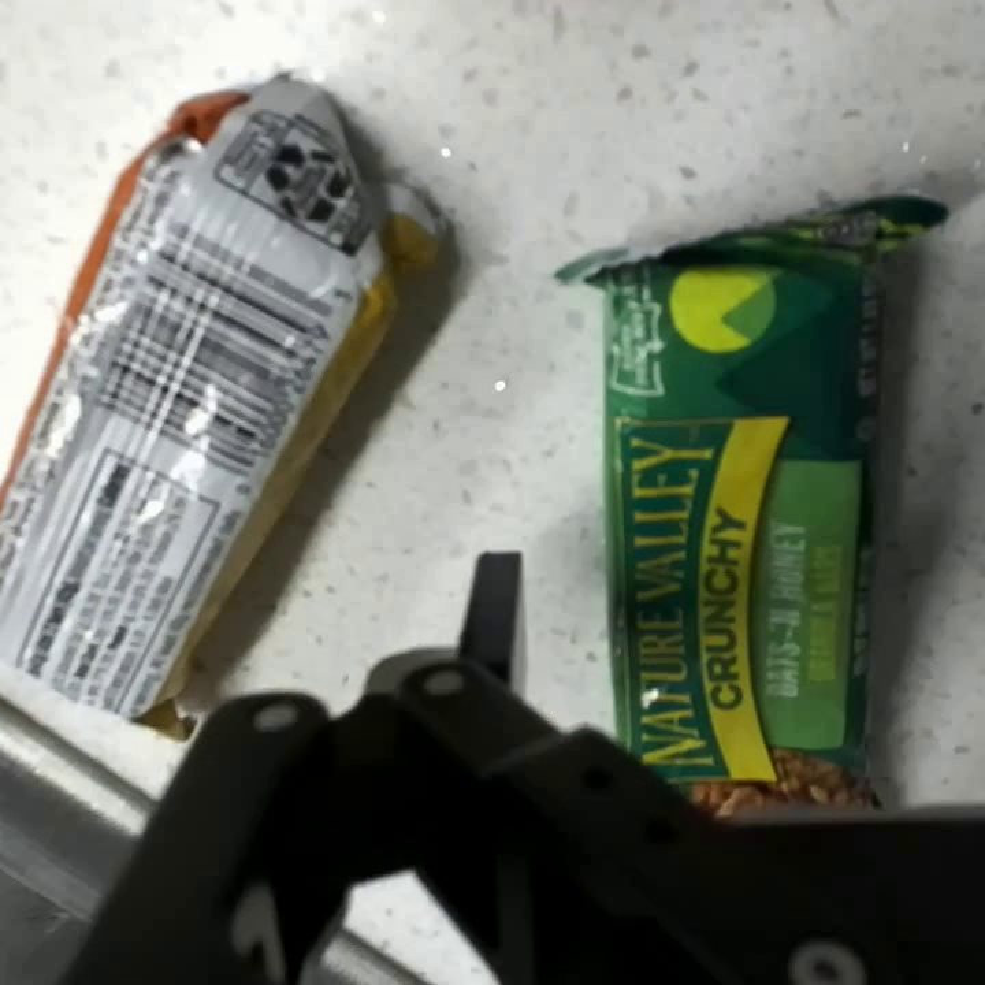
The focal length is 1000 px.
Query: What's the distance to the orange-and-silver bar at <171, 396> from the camera position?
Result: Approx. 15 cm
Query: Sanity check: how long is the orange-and-silver bar at <171, 396> really?
Result: Approx. 11 cm
Query: What distance separates the green granola bar at <749, 412> from the camera?
Result: Approx. 14 cm
